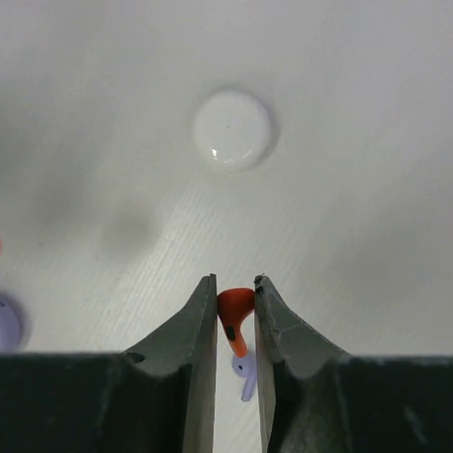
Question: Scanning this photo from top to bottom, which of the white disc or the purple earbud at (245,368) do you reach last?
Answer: the purple earbud

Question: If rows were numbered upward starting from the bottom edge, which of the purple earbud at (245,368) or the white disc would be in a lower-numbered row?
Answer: the purple earbud

